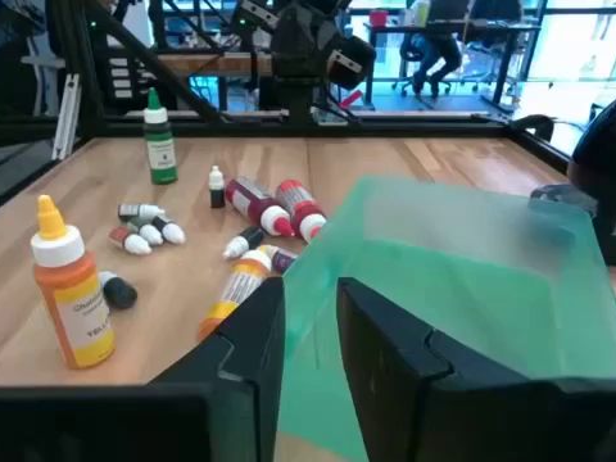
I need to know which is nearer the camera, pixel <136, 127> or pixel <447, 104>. Pixel <136, 127>.
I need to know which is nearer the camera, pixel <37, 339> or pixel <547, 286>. Pixel <37, 339>.
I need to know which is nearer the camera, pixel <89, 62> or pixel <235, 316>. Pixel <235, 316>.
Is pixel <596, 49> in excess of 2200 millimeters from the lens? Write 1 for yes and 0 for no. 1
